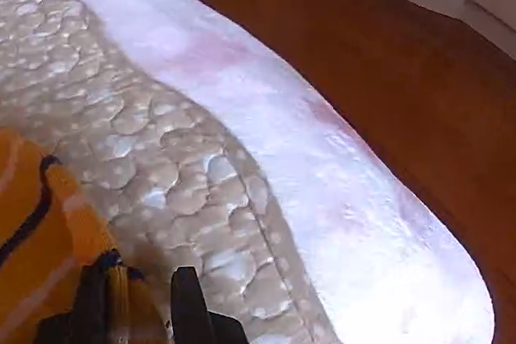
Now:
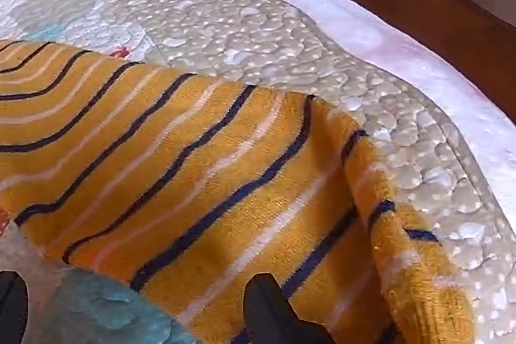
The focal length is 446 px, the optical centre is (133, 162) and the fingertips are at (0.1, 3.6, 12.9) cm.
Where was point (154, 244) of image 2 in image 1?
out of view
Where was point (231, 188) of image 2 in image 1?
out of view
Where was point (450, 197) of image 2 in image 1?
[242, 296]
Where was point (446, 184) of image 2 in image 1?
[238, 277]
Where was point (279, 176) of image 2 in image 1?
[9, 265]
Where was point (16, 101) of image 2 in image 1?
out of view
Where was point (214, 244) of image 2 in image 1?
out of view
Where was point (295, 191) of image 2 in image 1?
[25, 288]
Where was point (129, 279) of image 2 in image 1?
out of view
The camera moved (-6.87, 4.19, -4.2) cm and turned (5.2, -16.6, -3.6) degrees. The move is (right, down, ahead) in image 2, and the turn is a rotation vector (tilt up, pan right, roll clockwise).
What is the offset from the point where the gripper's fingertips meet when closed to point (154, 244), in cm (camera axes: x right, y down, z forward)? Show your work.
In image 1: out of view, so can't triangulate
Depth by eye: about 18.5 cm
Right of the camera = (x - centre x) * depth / focal length = (154 - 133) * 18.5 / 446 = 0.9 cm
Down from the camera = (y - centre y) * depth / focal length = (244 - 162) * 18.5 / 446 = 3.4 cm
From the fingertips = (right, down, depth) - fingertips = (0.9, 3.4, 18.5) - (0.1, 3.6, 12.9) = (0.8, -0.2, 5.6) cm
If I closed now, would that point be between the fingertips? no
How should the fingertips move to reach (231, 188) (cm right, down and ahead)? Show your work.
In image 1: out of view, so can't triangulate
Depth by eye: about 19.1 cm
Right of the camera = (x - centre x) * depth / focal length = (231 - 133) * 19.1 / 446 = 4.2 cm
Down from the camera = (y - centre y) * depth / focal length = (188 - 162) * 19.1 / 446 = 1.1 cm
From the fingertips = (right, down, depth) - fingertips = (4.2, 1.1, 19.1) - (0.1, 3.6, 12.9) = (4.1, -2.5, 6.2) cm
If I closed now, would that point be between the fingertips? no
